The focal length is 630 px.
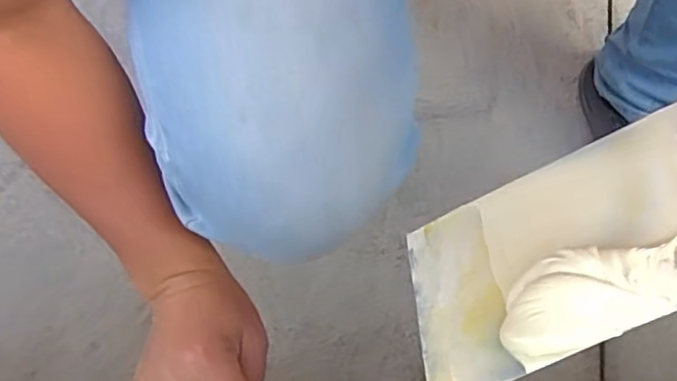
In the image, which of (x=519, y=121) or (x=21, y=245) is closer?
(x=519, y=121)

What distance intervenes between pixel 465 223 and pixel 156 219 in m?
0.333

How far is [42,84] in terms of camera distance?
1.562ft

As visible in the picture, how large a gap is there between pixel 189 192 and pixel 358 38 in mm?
146

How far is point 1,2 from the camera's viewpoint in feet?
1.524

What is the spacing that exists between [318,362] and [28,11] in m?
0.483

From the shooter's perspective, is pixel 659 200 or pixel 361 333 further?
pixel 361 333

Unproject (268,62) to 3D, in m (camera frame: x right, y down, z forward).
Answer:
(-0.038, -0.074, 0.382)

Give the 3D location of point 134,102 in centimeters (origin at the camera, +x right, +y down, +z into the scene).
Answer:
(-15.0, -6.7, 52.0)

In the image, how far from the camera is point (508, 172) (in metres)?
0.778

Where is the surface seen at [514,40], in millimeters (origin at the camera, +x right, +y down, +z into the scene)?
(232, -199, 802)

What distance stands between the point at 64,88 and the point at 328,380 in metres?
0.452

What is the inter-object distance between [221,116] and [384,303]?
0.445 metres

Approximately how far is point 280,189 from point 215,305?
5.40 inches

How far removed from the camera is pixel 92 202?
1.613 ft

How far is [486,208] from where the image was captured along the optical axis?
0.218m

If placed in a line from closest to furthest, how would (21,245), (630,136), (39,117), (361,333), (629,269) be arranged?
(629,269)
(630,136)
(39,117)
(361,333)
(21,245)

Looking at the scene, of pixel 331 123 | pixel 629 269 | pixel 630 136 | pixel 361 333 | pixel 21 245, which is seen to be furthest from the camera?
pixel 21 245

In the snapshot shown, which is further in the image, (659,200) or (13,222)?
(13,222)

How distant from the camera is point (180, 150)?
0.412 metres

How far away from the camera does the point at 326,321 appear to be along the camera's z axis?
784mm

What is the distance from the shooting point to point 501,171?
77.9 centimetres

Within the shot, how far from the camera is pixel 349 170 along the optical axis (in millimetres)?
403
